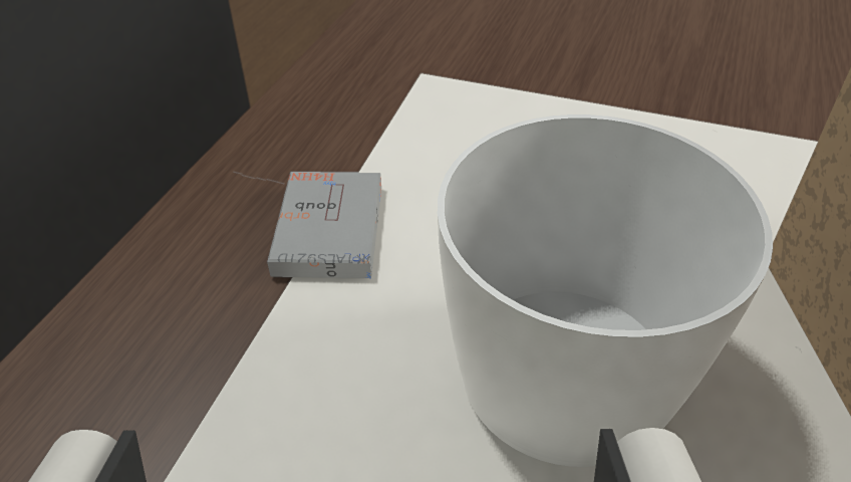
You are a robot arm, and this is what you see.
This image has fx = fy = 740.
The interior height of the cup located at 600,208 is 7.0 centimetres.
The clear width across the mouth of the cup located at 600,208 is 8.3 centimetres.
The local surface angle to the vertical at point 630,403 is 6 deg.
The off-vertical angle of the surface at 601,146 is 3 deg.
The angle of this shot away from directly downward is 46 deg.
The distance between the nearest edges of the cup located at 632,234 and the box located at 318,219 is 4.2 centimetres.
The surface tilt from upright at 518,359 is 5 deg.
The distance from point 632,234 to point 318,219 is 11.8 centimetres.
